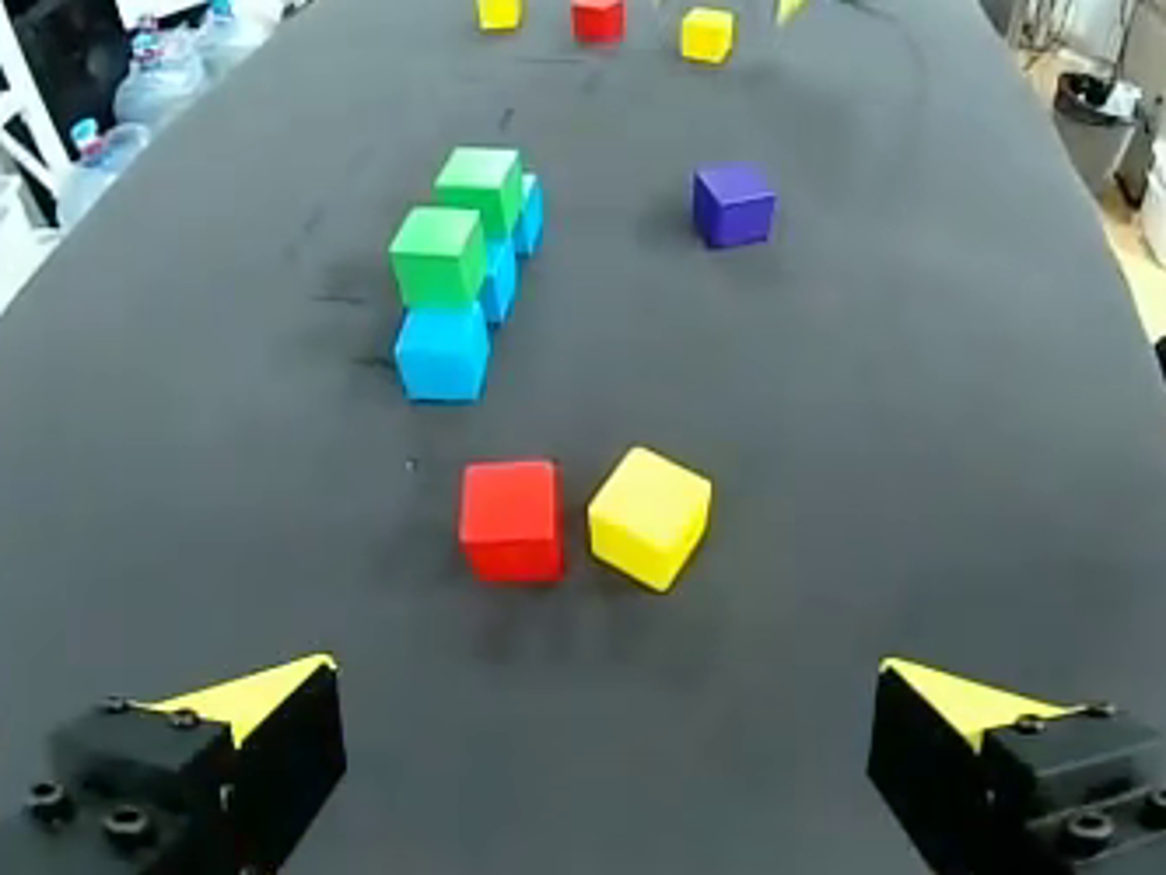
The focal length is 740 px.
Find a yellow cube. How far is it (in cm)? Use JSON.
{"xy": [646, 516], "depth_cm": 23.0}
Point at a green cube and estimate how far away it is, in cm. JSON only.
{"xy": [442, 243], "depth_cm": 27.5}
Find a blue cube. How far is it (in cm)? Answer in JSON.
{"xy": [442, 351], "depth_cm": 28.1}
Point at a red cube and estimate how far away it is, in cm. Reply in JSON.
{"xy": [512, 523], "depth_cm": 23.1}
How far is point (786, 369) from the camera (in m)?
0.307
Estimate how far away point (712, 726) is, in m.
0.214
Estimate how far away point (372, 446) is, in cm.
28.9
